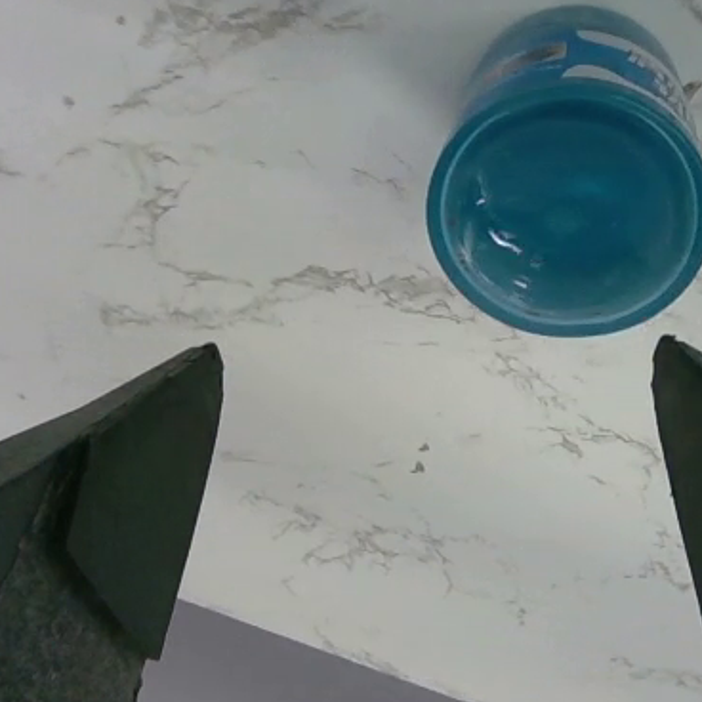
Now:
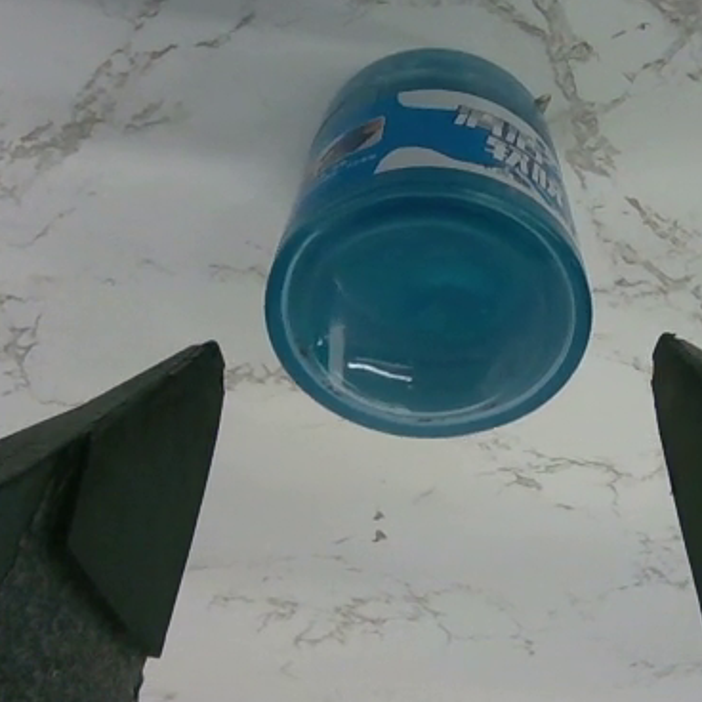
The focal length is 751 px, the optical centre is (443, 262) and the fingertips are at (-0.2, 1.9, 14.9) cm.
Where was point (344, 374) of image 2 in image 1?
[472, 256]
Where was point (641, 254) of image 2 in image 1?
out of view
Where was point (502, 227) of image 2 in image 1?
[657, 149]
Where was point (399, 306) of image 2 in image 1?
[544, 200]
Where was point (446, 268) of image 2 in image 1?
[598, 175]
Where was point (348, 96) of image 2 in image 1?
[524, 28]
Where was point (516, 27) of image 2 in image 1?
[690, 14]
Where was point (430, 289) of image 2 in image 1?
[575, 191]
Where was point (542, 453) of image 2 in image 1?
[593, 421]
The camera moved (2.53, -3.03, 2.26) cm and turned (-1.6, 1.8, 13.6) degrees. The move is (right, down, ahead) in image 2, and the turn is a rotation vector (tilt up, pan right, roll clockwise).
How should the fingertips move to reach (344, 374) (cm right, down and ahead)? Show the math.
Same point in image 1: (472, 256)
Lens distortion: small
With the camera's turn undone = (472, 256) rotated by (1.6, -1.8, -13.6) degrees = (444, 231)
Parallax in y = 231 − 374 = -143 px
Pixels from centre = 231 − 262 = -31 px
Depth = (focal length × move down − pixels from centre × move ahead) ÷ parallax = (751 × (-3.03) − (-31) × 2.26) ÷ (-143) = (-2275.53 − (-70.06)) ÷ (-143) = -2205.47 ÷ (-143) = 15.4 cm
Right of the camera = (x − centre x) × depth ÷ focal length = (344 − 443) × 15.4 ÷ 751 = -2.0 cm
Down from the camera = (y − centre y) × depth ÷ focal length = (374 − 262) × 15.4 ÷ 751 = 2.3 cm
Offset = (right, down, depth) − fingertips = (-2.0, 2.3, 15.4) − (-0.2, 1.9, 14.9) = (-1.8, 0.4, 0.5) cm
If I closed now, would that point be between the fingertips? yes
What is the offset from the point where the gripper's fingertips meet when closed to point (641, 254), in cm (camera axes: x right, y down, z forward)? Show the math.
Same point in image 1: out of view, so can't triangulate
Depth ≈ 22.1 cm
Right of the camera = (x − centre x) × depth ÷ focal length = (641 − 443) × 22.1 ÷ 751 = 5.8 cm
Down from the camera = (y − centre y) × depth ÷ focal length = (254 − 262) × 22.1 ÷ 751 = -0.2 cm
Offset = (right, down, depth) − fingertips = (5.8, -0.2, 22.1) − (-0.2, 1.9, 14.9) = (6.0, -2.1, 7.2) cm
If I closed now, would that point be between the fingertips? no
